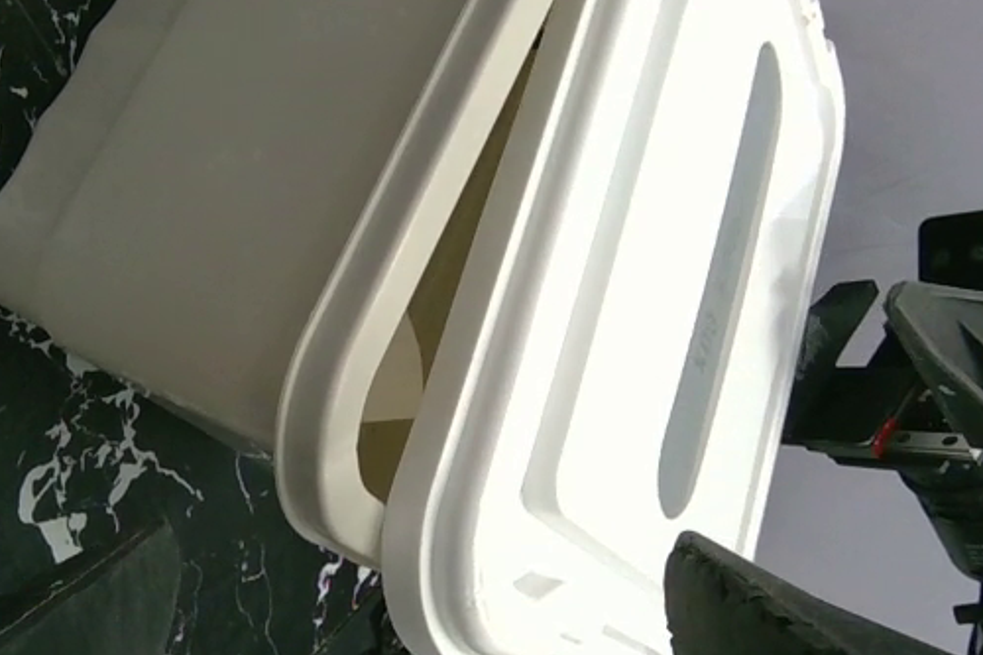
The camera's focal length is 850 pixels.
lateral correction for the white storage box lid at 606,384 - Right
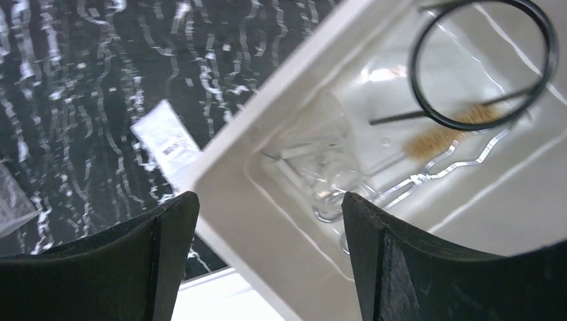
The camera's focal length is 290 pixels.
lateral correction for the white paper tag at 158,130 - Left
